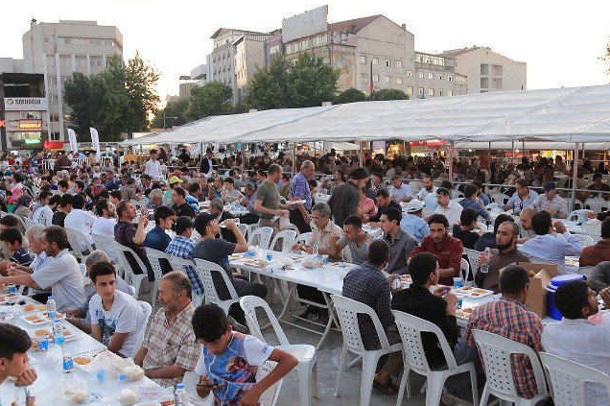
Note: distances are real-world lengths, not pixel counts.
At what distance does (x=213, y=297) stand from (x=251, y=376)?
3086 mm

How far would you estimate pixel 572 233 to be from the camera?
347 inches

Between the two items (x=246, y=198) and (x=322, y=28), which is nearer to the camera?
(x=246, y=198)

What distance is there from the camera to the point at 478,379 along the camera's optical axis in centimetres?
505

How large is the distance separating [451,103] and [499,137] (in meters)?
3.64

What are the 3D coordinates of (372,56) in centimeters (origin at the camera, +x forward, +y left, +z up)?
(6478, -694, 1502)

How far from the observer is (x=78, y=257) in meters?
9.28

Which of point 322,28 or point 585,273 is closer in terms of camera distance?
point 585,273

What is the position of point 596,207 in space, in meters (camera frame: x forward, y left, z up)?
(12.47, -5.80, -0.10)

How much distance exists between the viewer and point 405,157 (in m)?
22.8

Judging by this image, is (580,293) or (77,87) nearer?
(580,293)

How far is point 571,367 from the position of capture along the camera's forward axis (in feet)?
11.4

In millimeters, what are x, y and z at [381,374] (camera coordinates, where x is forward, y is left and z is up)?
(5129, -634, -1429)

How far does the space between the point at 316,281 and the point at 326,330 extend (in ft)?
1.72

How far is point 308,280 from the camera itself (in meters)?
6.19

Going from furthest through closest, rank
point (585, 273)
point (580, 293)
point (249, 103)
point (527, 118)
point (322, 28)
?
point (322, 28) > point (249, 103) > point (527, 118) > point (585, 273) > point (580, 293)

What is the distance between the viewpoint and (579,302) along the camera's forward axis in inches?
143

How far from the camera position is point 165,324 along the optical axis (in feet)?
13.0

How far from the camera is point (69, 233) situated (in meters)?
9.20

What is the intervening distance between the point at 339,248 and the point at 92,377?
12.4 ft

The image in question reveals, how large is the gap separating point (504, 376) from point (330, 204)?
19.3 feet

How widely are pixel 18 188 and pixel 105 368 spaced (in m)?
12.2

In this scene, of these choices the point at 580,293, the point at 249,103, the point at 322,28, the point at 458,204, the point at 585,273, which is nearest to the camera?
the point at 580,293
